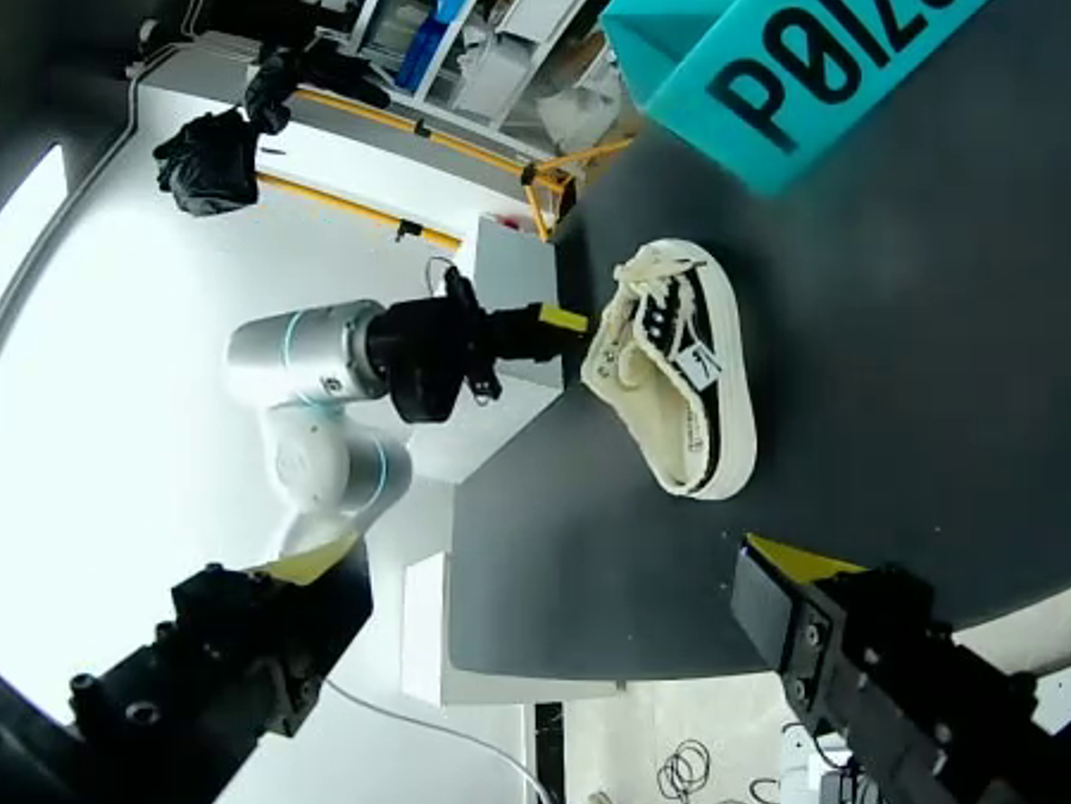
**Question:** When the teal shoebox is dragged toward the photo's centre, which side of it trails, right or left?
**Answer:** right

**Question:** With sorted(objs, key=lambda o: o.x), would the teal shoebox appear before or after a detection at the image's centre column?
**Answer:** after

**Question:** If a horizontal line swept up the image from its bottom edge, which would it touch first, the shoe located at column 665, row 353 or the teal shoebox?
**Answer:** the shoe

